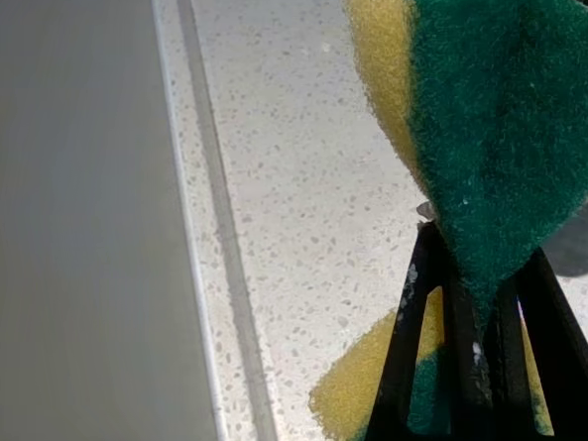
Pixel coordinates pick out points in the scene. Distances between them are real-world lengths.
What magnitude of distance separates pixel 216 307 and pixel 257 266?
0.128 ft

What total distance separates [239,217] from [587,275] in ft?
0.638

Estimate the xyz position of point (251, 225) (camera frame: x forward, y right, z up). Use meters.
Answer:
(0.375, -0.022, -0.003)

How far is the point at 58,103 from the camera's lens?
0.272 meters

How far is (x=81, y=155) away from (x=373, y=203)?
0.509 feet

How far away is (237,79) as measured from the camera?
44.1 centimetres

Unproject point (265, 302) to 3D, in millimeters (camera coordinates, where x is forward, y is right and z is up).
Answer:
(346, -14, -44)

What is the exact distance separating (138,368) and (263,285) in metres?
0.108

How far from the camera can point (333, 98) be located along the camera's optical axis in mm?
414

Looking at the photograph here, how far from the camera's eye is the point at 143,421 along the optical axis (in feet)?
0.799

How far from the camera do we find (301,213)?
1.219 feet

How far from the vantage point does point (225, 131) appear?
419 mm

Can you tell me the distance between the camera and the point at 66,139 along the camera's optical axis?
26.8 cm

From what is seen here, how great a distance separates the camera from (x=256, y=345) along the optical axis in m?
0.332

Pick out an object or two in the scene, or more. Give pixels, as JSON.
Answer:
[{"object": "sponge", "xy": [516, 116]}]
